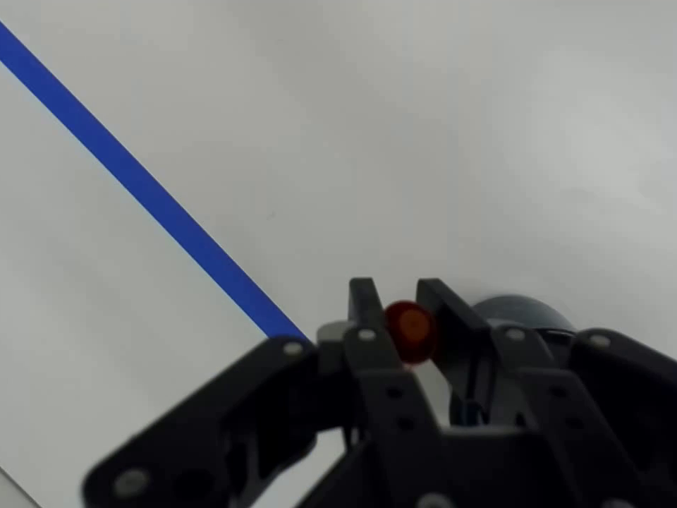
### Hey, which is nearer the camera, the spot at pixel (656, 297) or the spot at pixel (115, 338)?
The spot at pixel (656, 297).

### How far does the camera sit from the spot at pixel (1, 72)?
Approx. 40 cm.

### Please estimate how far the spot at pixel (122, 271) lies from the spot at pixel (615, 216).
Approx. 37 cm.

### Find the depth of the spot at pixel (122, 271).
Approx. 42 cm.

### quick q: the spot at pixel (613, 75) under 17 cm from the cam? True or false?
False.

### I want to know how far the spot at pixel (2, 121) is from the camera.
Approx. 41 cm.

